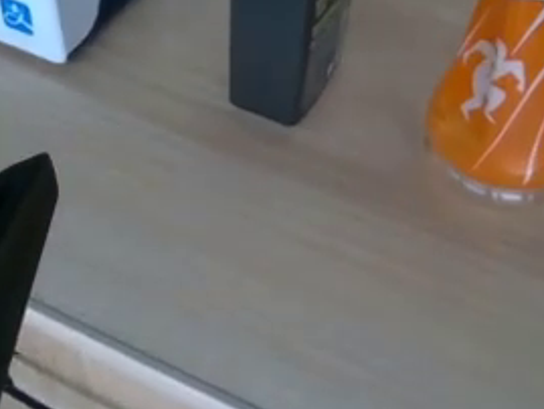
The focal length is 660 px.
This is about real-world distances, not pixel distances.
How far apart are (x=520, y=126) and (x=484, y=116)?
1.4 centimetres

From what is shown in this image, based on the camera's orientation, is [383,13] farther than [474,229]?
Yes

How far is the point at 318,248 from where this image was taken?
0.916 ft

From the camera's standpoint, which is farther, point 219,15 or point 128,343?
point 219,15

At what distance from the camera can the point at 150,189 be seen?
0.293 metres

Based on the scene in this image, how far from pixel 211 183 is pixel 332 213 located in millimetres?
56

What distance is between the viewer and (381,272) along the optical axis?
274 mm

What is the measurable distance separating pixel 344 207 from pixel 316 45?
7.1 cm

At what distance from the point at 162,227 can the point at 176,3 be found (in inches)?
5.89

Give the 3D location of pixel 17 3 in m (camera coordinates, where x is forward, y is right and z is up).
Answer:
(0.308, -0.120, 0.094)

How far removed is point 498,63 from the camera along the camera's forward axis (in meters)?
0.240

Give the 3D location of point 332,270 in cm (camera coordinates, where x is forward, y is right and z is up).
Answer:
(27.4, 2.5, -2.7)

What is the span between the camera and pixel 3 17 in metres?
0.319

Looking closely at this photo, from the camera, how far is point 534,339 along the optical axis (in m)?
0.260

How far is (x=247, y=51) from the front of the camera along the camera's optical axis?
0.283 metres

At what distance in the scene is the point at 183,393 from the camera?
0.243 meters

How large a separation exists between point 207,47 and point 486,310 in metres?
0.192

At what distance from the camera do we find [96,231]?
0.915 ft

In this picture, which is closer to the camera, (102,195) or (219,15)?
(102,195)

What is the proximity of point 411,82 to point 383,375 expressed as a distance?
15.7 centimetres

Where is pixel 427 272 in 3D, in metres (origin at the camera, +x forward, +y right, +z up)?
(0.275, 0.064, -0.028)
